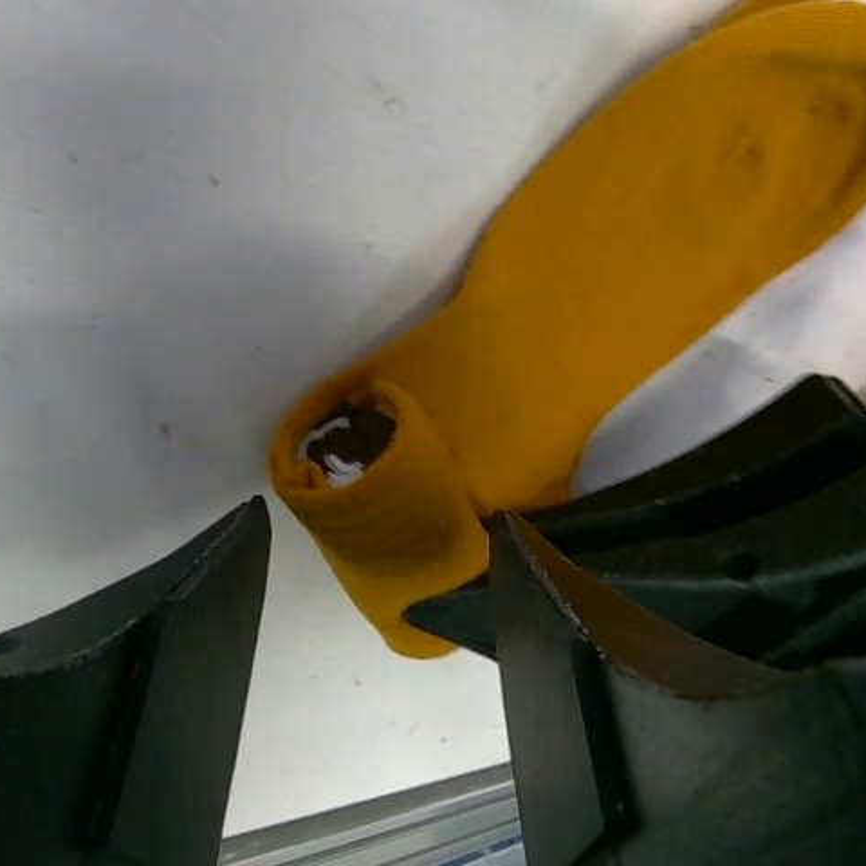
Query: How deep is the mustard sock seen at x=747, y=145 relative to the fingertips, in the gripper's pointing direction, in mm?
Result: 88 millimetres
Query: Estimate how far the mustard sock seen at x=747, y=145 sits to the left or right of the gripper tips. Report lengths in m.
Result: 0.09 metres to the right
